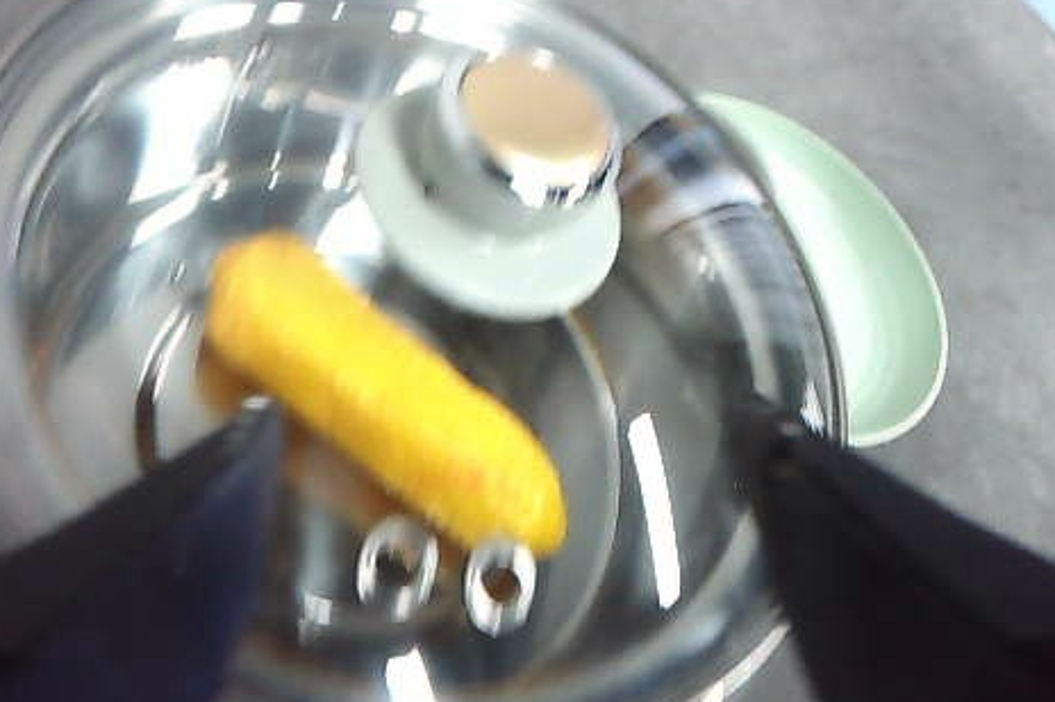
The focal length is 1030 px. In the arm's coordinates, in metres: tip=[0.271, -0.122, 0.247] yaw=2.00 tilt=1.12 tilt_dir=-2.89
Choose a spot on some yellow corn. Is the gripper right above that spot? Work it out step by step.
Yellow corn: pixel (385, 394)
Where the gripper would land: (332, 686)
Gap right in the picture: about 0.011 m
Gap up in the picture: about 0.086 m
Picture right, in the arm's axes = (cos(yaw), sin(yaw)) = (cos(2.00), sin(2.00)) = (-0.416, 0.909)
Picture up, in the arm's axes = (-sin(yaw), cos(yaw)) = (-0.909, -0.416)
Move = gap right * picture right + gap up * picture up = 0.011 * (-0.416, 0.909) + 0.086 * (-0.909, -0.416) = (-0.083, -0.026) m
Goal = tip + move = (0.271, -0.122) + (-0.083, -0.026) = (0.188, -0.148) m
Distance to move = sqrt((-0.083)^2 + (-0.026)^2) = 0.087 m
Lined up (within 0.02 m)? 0.087 >= 0.02, so no
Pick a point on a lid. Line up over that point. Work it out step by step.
Lid: pixel (203, 112)
Where the gripper would land: (332, 686)
Gap right in the picture: about -0.055 m
Gap up in the picture: about 0.161 m
Picture right, in the arm's axes = (cos(yaw), sin(yaw)) = (cos(2.00), sin(2.00)) = (-0.416, 0.909)
Picture up, in the arm's axes = (-sin(yaw), cos(yaw)) = (-0.909, -0.416)
Move = gap right * picture right + gap up * picture up = -0.055 * (-0.416, 0.909) + 0.161 * (-0.909, -0.416) = (-0.123, -0.117) m
Goal = tip + move = (0.271, -0.122) + (-0.123, -0.117) = (0.148, -0.239) m
Distance to move = sqrt((-0.123)^2 + (-0.117)^2) = 0.170 m
Lined up before the move (within 0.02 m)? 0.170 >= 0.02, so no
